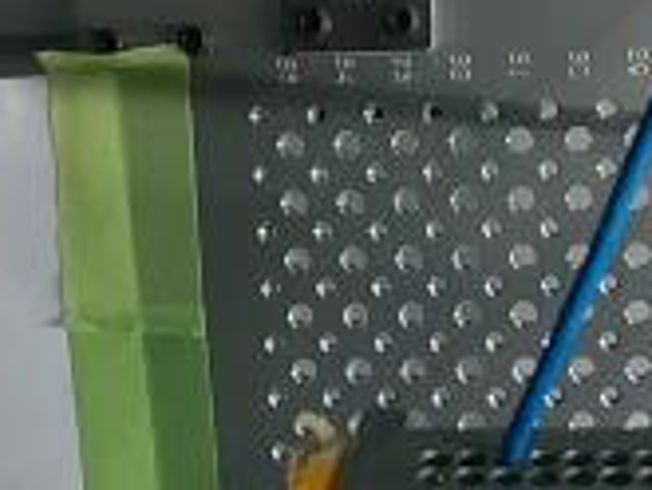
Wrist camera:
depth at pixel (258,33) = 0.421 metres
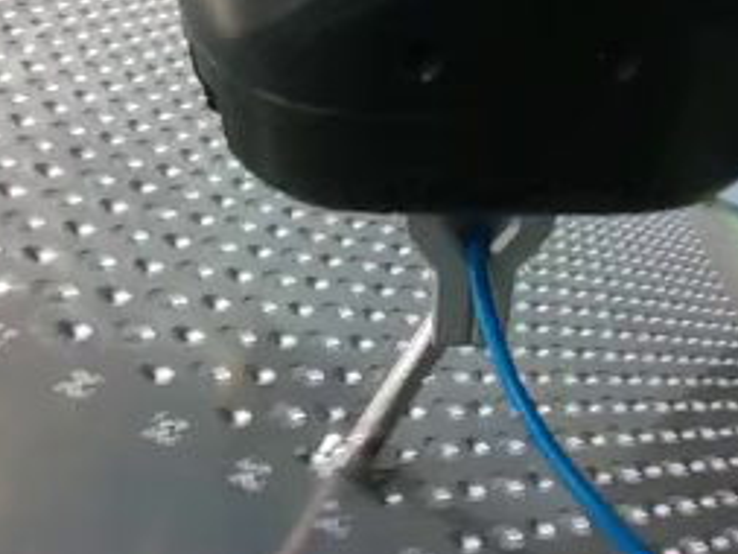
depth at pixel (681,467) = 0.291 metres
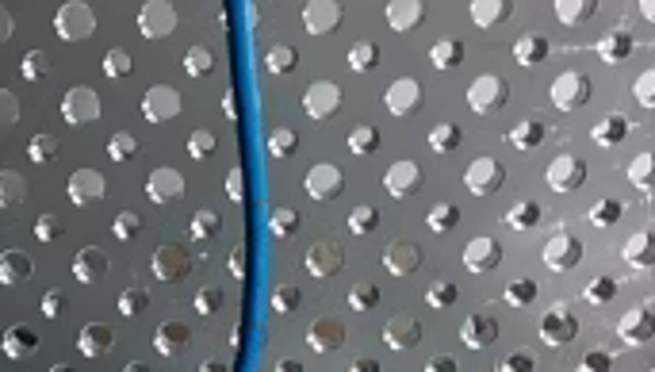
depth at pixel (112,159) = 0.288 metres
